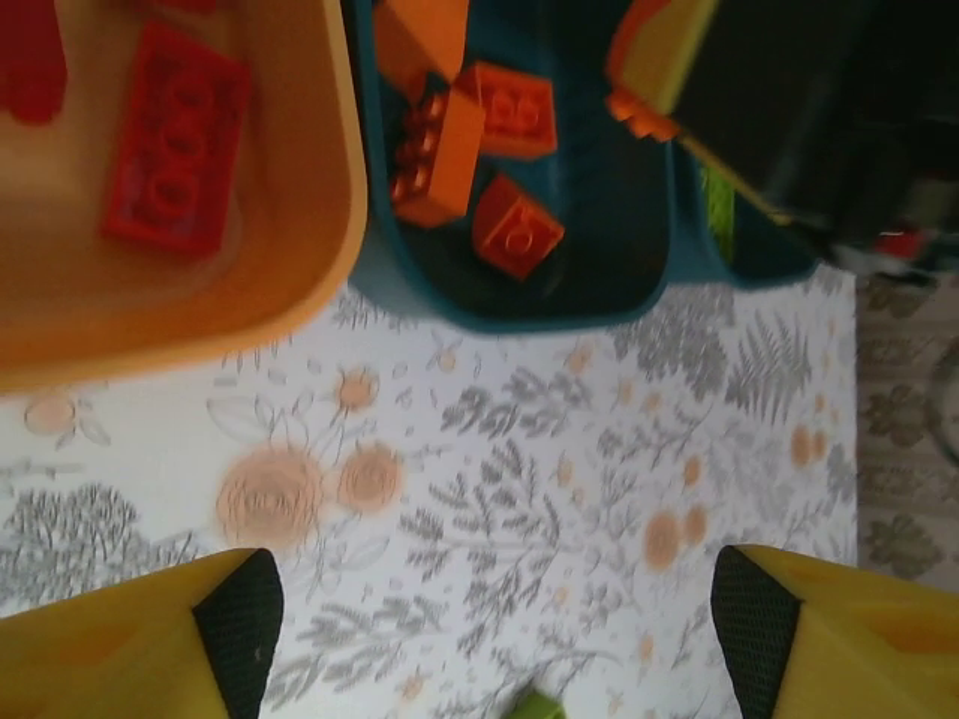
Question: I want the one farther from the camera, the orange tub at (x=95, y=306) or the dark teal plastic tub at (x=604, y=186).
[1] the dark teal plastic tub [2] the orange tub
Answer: 1

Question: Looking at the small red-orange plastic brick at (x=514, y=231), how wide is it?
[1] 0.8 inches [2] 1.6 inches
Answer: 2

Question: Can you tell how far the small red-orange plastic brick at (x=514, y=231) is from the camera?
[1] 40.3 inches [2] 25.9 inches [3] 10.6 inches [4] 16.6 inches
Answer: 3

